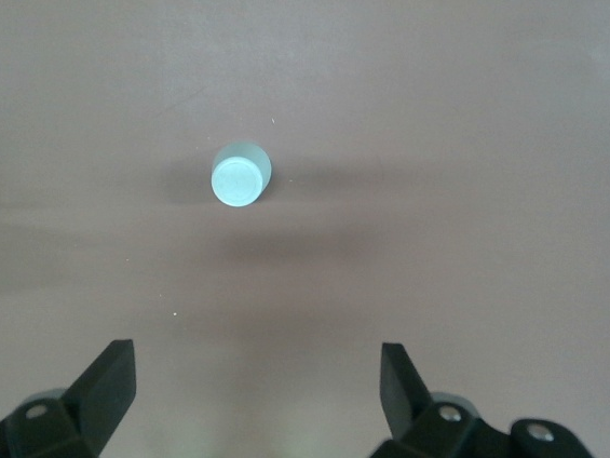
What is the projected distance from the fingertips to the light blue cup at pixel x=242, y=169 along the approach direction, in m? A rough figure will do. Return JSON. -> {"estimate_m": 0.30}
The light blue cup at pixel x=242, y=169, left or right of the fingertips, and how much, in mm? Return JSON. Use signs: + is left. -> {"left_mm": 38}
